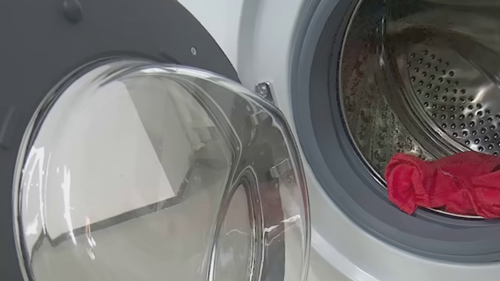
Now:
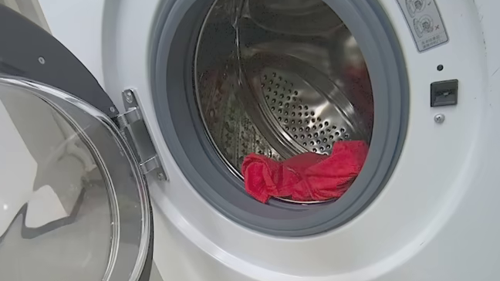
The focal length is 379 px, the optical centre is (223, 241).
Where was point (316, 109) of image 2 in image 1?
[476, 93]
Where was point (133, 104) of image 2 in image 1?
[265, 97]
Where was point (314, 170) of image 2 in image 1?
[485, 180]
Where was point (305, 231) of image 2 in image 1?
[471, 257]
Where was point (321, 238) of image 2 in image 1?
[493, 267]
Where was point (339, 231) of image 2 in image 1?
out of view
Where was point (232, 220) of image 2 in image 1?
[368, 231]
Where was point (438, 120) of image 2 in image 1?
out of view
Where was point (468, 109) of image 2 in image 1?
out of view
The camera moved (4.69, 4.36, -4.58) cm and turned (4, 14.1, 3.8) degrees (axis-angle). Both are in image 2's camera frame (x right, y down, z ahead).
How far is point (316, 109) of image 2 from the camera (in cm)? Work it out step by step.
Same point in image 1: (476, 93)
Lens distortion: too large to triangulate
Depth ≈ 66.0 cm
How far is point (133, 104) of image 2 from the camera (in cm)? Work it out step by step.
Same point in image 1: (265, 97)
Lens distortion: small
Without the rotation = (265, 97) rotated by (-4, -14.1, -3.8) degrees = (163, 127)
Parallax in x = 163 - 133 = 30 px
Pixels from centre = 163 - 223 = -60 px
Depth = (focal length * move right - pixels from centre * move ahead) / parallax = (379 * 4.69 - (-60) * (-4.58)) / 30 = (1777.51 - 274.8) / 30 = 1502.71 / 30 = 50.1 cm
